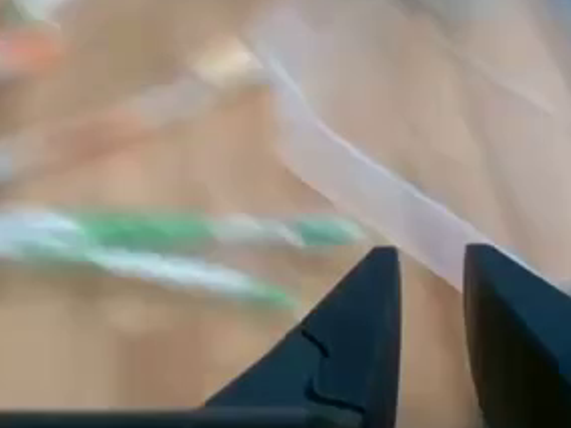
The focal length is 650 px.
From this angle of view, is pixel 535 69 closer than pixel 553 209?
No

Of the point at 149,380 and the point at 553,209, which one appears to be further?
the point at 553,209

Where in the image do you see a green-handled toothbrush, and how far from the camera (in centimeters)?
(125, 238), 29.2 centimeters

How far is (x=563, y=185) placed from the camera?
1.026ft

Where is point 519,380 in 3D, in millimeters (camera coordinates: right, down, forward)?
(28, 20, 76)

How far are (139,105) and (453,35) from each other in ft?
0.58

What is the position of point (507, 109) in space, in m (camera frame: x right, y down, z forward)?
(0.120, -0.056, 0.335)

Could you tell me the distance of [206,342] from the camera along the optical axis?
27.6cm

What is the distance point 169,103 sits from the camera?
0.33m

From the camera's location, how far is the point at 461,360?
0.27 metres

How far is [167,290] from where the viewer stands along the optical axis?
0.935 ft

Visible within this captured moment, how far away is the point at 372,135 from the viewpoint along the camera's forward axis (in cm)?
32.5

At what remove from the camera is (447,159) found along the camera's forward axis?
319 mm

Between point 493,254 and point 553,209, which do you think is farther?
point 553,209

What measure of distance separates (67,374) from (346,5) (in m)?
0.24

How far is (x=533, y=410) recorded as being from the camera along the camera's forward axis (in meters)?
0.07

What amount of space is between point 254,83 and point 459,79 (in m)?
0.11

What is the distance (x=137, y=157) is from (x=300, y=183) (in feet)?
0.25
